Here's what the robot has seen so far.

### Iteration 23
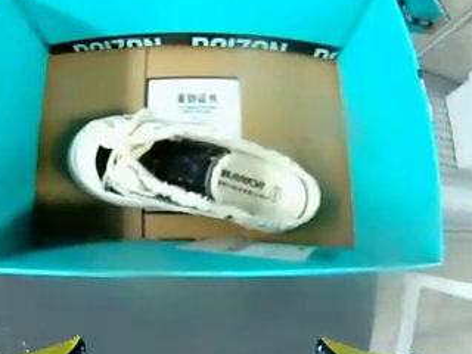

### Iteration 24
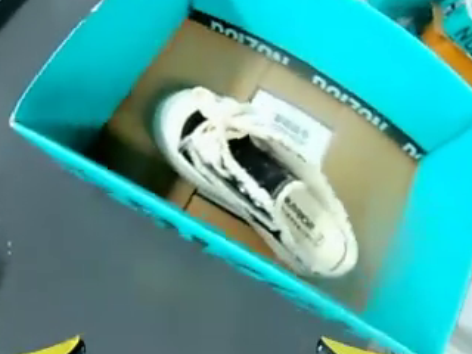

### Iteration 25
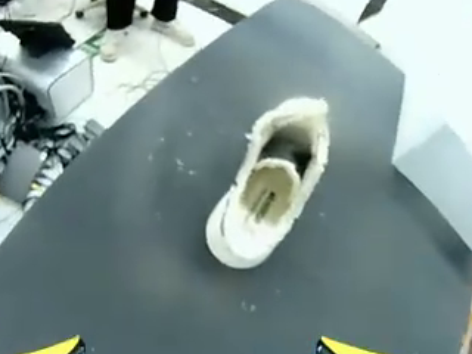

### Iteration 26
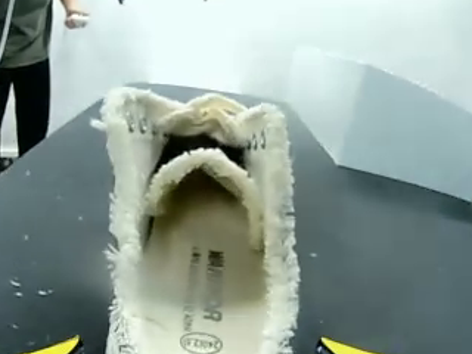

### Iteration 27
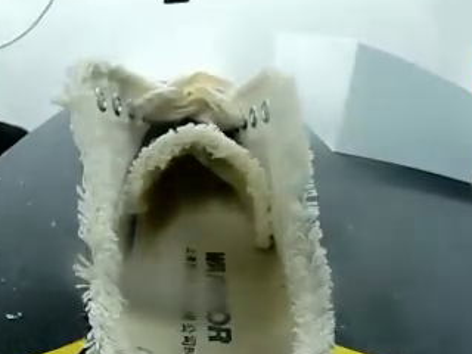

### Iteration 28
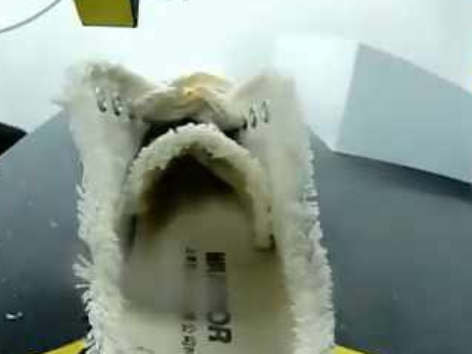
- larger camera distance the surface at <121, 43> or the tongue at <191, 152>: surface at <121, 43>
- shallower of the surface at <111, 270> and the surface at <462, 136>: surface at <111, 270>
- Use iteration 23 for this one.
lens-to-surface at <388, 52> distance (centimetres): 27.8
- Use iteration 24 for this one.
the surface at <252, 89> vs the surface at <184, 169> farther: surface at <252, 89>
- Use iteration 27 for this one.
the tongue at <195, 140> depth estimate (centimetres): 11.3
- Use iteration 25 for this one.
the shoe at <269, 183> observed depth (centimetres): 36.3
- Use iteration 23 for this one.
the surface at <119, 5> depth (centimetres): 29.1
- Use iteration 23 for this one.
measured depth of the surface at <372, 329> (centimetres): 34.7
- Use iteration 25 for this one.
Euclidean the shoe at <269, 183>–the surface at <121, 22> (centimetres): 147.4
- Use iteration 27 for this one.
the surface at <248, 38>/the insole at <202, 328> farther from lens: surface at <248, 38>
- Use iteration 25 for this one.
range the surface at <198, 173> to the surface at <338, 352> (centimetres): 31.3
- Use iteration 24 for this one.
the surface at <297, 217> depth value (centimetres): 32.7
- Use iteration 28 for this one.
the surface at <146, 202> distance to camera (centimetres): 12.5
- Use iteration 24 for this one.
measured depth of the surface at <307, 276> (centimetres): 33.8
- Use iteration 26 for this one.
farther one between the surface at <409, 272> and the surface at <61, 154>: surface at <61, 154>
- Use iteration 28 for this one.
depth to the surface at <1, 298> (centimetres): 11.1
